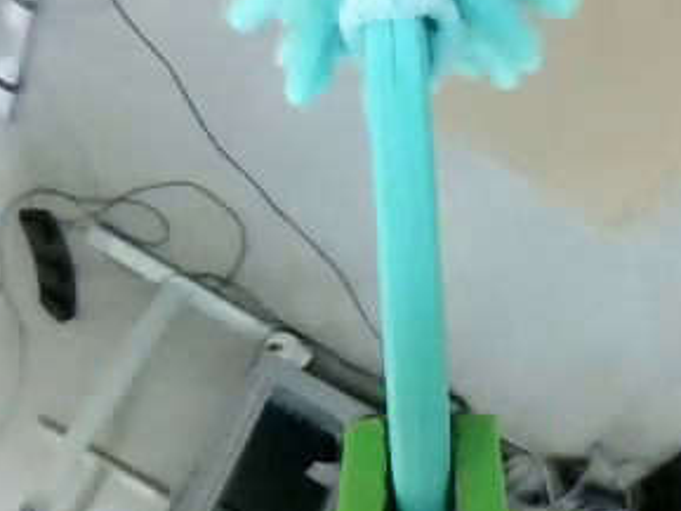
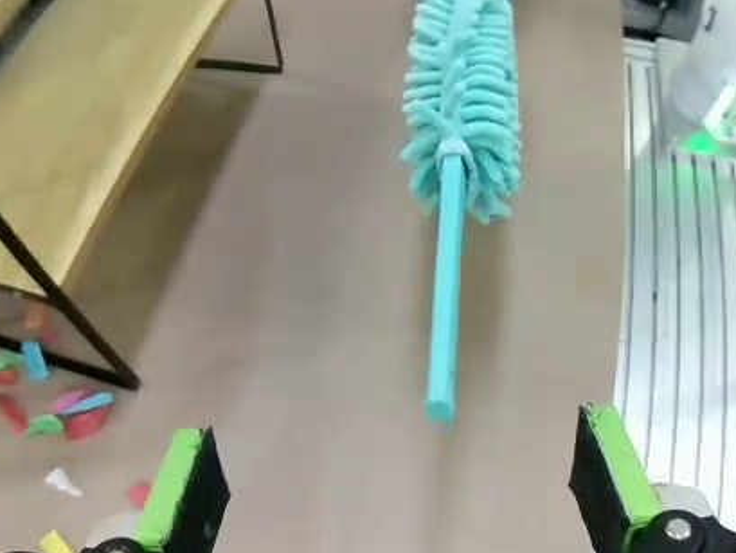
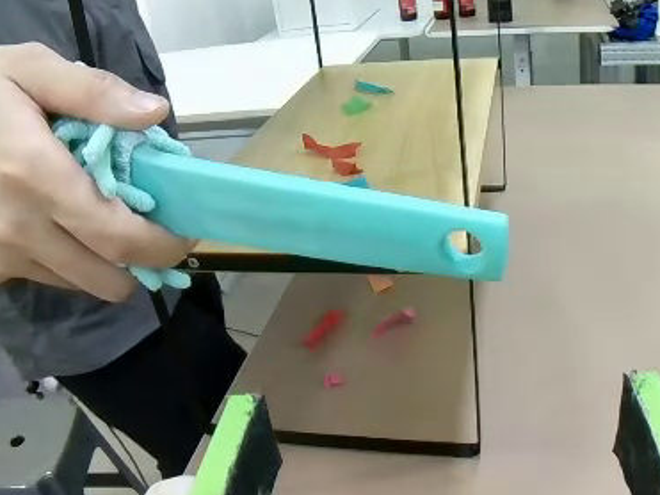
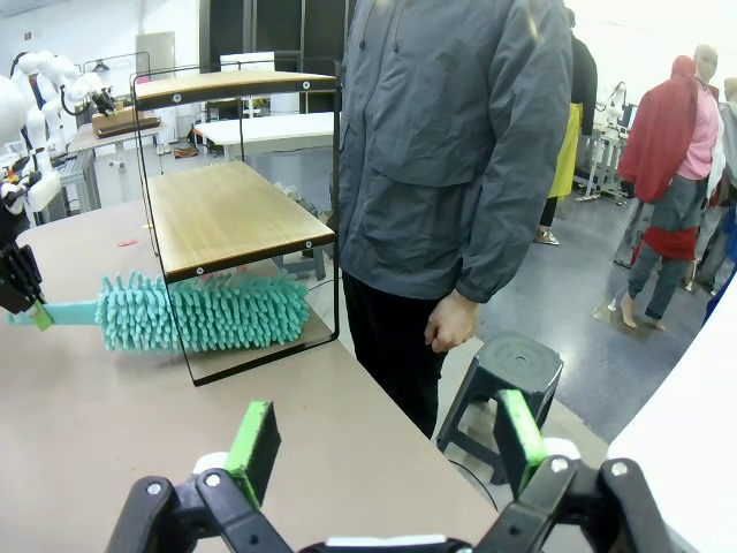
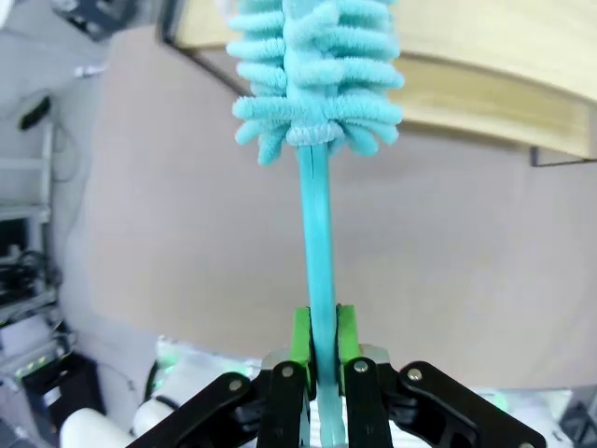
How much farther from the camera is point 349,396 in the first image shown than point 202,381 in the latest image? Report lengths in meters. 1.36
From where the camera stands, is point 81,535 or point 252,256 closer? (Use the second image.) point 81,535
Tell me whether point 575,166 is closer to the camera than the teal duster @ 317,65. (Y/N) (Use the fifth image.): N.
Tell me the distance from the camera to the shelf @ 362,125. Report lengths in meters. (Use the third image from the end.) 0.52
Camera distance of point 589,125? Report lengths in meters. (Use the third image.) 0.86
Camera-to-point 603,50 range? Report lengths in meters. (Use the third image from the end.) 1.80
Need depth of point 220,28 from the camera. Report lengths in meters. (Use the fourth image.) 5.33
